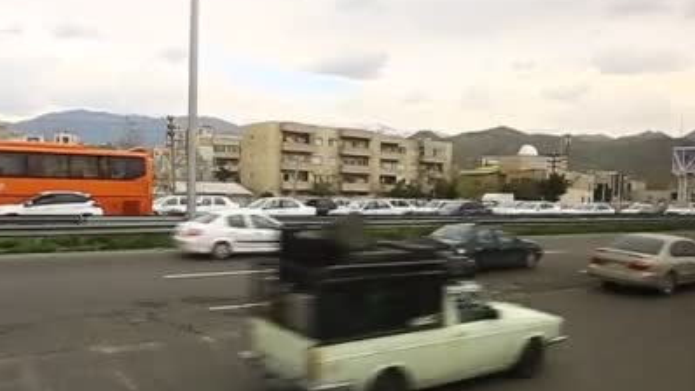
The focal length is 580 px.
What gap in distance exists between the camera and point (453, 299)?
5.96 m

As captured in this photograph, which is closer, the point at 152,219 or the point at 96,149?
the point at 152,219

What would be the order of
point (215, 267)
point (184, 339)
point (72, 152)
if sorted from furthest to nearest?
1. point (72, 152)
2. point (215, 267)
3. point (184, 339)

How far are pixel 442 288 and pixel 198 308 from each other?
533cm

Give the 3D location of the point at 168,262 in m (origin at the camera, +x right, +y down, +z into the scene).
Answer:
(-4.58, 1.74, 14.91)

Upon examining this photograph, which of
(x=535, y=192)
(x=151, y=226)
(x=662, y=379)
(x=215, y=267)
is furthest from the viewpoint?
(x=535, y=192)

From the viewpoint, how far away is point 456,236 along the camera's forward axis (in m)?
14.9

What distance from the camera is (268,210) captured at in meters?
29.9

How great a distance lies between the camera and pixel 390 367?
526 cm

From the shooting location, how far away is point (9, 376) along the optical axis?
606cm

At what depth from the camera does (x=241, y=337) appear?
7.86m

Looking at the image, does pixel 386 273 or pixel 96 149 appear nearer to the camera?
pixel 386 273

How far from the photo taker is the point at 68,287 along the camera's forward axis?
11.0 meters

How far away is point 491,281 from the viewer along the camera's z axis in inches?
524

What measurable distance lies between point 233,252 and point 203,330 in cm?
800

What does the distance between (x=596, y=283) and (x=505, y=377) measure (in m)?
8.01

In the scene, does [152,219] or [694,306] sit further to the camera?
[152,219]

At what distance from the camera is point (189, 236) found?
15.8 meters

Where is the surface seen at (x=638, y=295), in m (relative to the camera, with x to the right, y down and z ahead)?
(6.16, 2.13, 12.02)

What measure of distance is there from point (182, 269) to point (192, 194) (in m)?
5.49

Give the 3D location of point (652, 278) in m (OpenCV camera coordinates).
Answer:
(6.36, 1.74, 11.86)

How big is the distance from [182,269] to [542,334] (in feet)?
31.2

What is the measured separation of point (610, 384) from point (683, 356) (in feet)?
6.16
